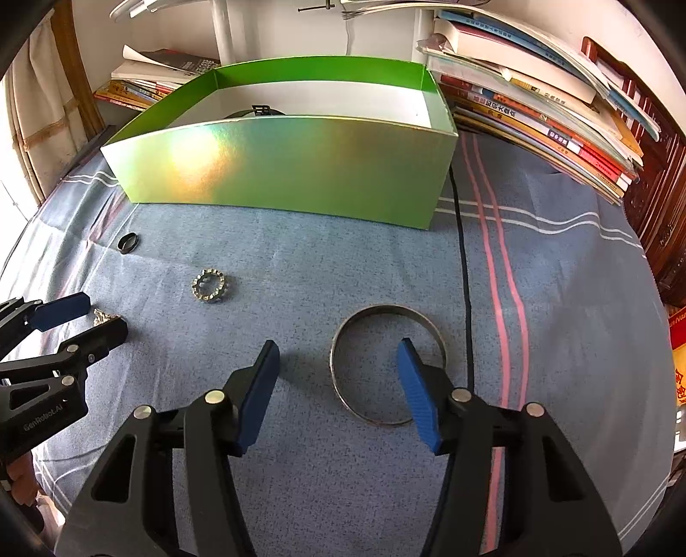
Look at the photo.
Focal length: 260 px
Query: Which lies at the greater depth: the spot at pixel [164, 305] or the spot at pixel [264, 200]?
Result: The spot at pixel [264, 200], it's more distant.
Query: How far does the spot at pixel [416, 251] lie from the point of view of this shot?
Result: The spot at pixel [416, 251] sits about 161 mm away.
Query: Estimate depth: the spot at pixel [352, 146].
Result: 125 mm.
Query: The spot at pixel [516, 123] — depth?
Result: About 223 mm.
Query: For my depth test, please say which of the spot at pixel [263, 234] and the spot at pixel [478, 323] is the farther object.
Result: the spot at pixel [263, 234]
